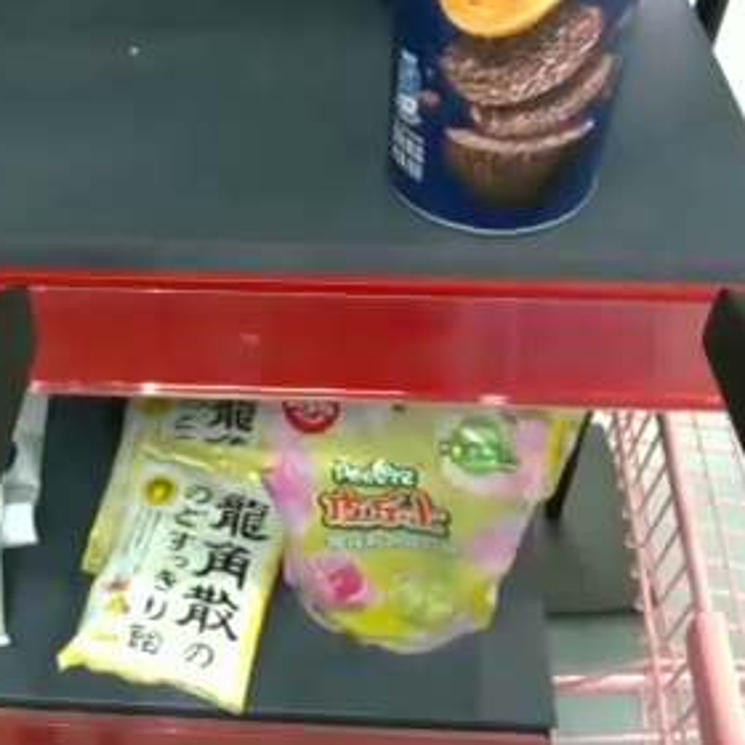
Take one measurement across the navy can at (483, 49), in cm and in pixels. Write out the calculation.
Actual size ≈ 5.8 cm
Edges: (396, 48), (622, 51)
Size in pixels = √((622 - 396)² + (51 - 48)²) = 226 px
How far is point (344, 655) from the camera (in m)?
0.59
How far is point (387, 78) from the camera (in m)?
0.32
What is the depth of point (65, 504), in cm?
67.7
